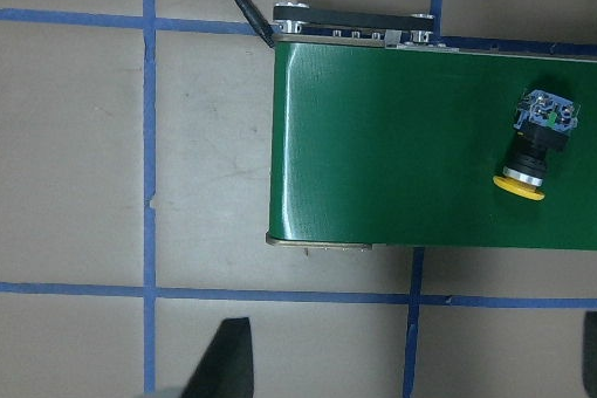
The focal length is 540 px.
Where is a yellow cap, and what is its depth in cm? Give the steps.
Position in the image: (506, 183)
Endpoints: (493, 179), (543, 196)
Apparent size = √((543 − 493)² + (196 − 179)²) = 53 px
Actual size ≈ 3.8 cm
Distance from the camera = focal length × actual size ÷ apparent size = 540 × 3.8 ÷ 53 = 38.7 cm
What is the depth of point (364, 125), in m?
0.401
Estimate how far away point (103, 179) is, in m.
0.468
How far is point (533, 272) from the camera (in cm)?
50.8
